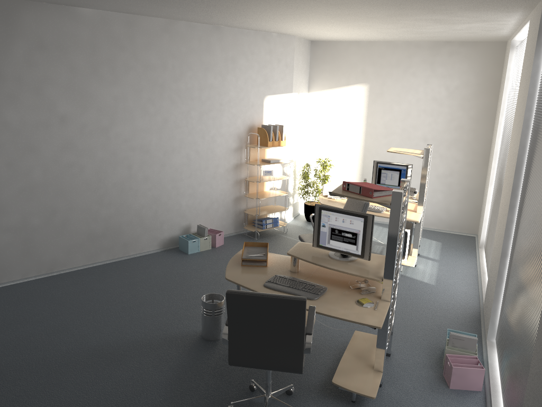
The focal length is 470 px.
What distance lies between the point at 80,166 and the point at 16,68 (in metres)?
1.22

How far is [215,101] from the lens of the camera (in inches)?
256

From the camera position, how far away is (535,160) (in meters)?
3.41

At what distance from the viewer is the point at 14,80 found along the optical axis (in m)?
4.84

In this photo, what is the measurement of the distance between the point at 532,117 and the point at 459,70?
3.70 metres

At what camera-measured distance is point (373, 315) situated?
3.26m

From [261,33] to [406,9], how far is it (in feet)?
9.18

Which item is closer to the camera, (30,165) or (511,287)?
(511,287)

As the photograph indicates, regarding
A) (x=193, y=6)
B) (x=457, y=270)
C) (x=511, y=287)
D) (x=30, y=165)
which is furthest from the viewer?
(x=457, y=270)

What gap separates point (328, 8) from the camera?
4.56 m

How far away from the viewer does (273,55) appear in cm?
700

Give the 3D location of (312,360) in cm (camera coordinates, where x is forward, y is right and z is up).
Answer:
(399, 35, -133)

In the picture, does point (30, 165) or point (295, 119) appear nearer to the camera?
point (30, 165)

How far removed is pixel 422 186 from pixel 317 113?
281cm

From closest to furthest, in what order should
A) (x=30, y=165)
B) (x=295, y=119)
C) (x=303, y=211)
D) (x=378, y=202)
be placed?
(x=378, y=202) → (x=30, y=165) → (x=295, y=119) → (x=303, y=211)

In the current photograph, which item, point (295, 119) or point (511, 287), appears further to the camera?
point (295, 119)

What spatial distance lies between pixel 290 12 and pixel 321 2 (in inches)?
27.5

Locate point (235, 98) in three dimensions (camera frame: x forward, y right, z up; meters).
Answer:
(6.71, -0.51, 1.50)

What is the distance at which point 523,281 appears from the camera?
326 cm

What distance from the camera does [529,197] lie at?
348cm

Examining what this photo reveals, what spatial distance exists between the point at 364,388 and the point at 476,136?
17.0ft

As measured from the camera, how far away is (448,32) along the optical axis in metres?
6.01

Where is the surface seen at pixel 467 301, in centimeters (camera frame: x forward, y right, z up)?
(522, 218, -109)
